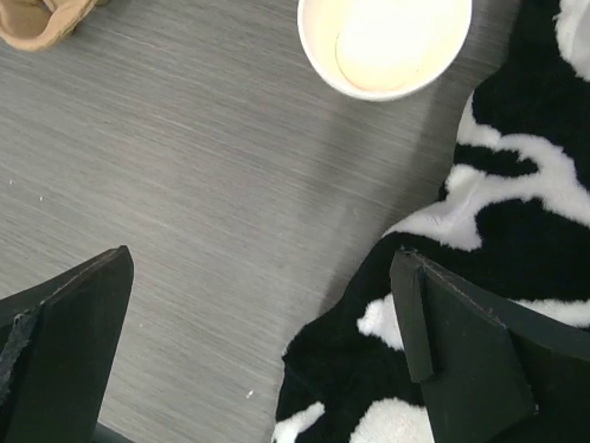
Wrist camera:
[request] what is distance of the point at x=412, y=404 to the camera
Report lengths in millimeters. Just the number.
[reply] 227
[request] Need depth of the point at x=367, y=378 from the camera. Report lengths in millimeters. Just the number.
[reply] 256
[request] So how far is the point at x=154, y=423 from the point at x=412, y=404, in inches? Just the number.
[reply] 10.9
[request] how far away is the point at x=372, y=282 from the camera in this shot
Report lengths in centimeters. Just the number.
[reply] 26.6
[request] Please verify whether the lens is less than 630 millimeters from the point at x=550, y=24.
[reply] yes
